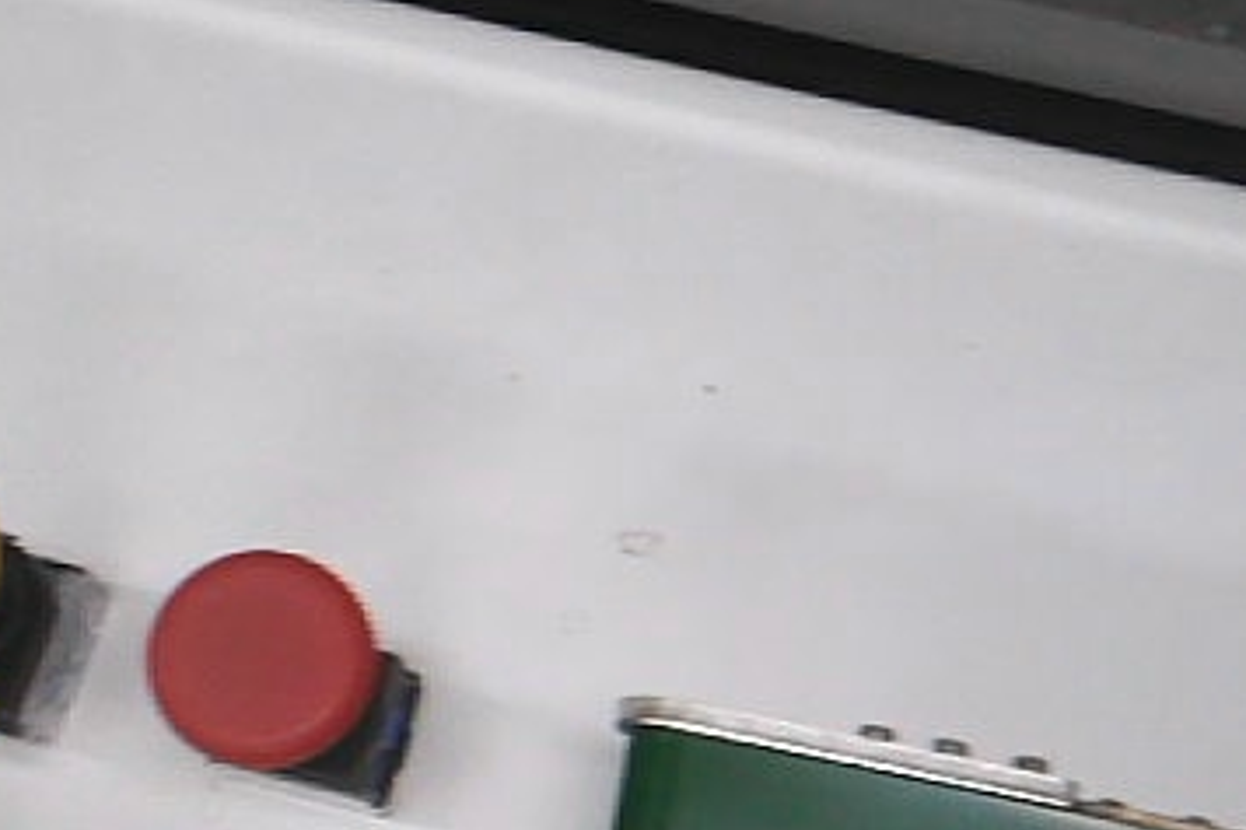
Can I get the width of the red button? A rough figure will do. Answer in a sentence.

A grasp on the red button requires a jaw opening of about 4 cm.

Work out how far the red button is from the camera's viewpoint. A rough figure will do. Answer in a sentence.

The red button sits 29 cm from the camera.

